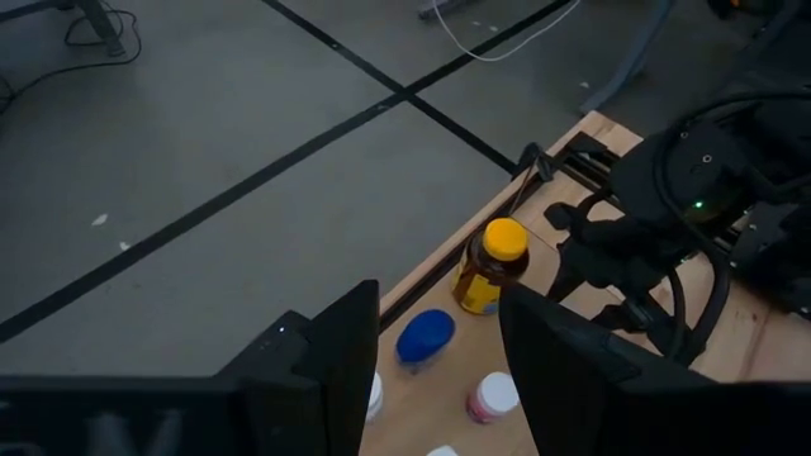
2.8 inches wide hole, the blue cap located at 426,335 pass or not
(yes/no) -> yes
In three-dimensional space, how far apart are the white bottle located at 494,397 and the blue cap located at 426,335? In inches, please. Roughly is fine. Reply in plain English. -> ~3 inches
